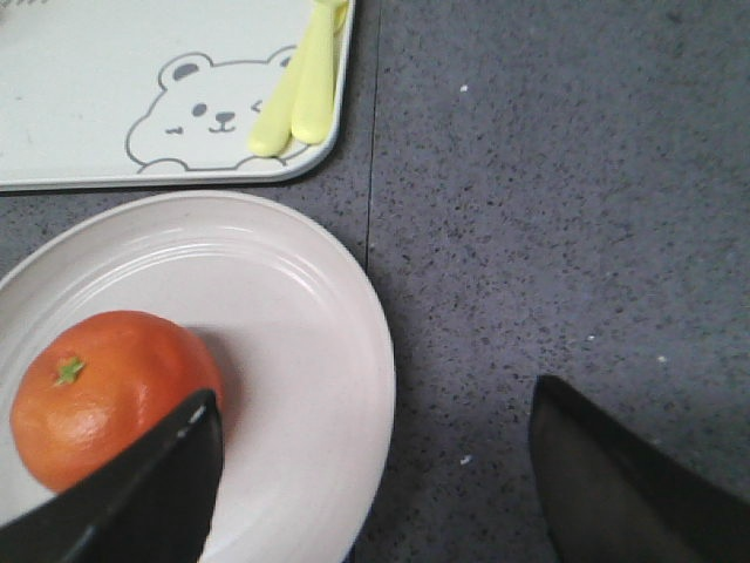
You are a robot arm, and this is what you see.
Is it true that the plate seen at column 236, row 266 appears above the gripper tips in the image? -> yes
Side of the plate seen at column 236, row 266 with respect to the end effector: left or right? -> left
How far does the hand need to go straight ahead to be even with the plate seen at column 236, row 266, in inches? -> 6.2 in
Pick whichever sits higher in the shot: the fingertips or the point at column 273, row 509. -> the fingertips
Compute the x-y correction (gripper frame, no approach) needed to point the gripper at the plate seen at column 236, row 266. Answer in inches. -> left: 2.7 in / down: 1.0 in
